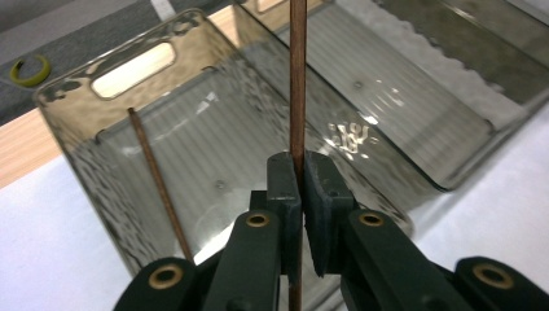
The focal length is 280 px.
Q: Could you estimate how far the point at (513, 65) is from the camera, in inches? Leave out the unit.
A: 9.5
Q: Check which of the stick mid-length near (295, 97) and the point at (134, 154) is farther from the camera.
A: point at (134, 154)
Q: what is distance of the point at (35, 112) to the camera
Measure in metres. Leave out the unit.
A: 0.312
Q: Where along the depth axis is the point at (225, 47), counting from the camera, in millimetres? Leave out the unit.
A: 254
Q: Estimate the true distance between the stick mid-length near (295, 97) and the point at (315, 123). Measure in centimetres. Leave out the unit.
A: 18.9
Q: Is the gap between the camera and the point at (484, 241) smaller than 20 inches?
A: yes
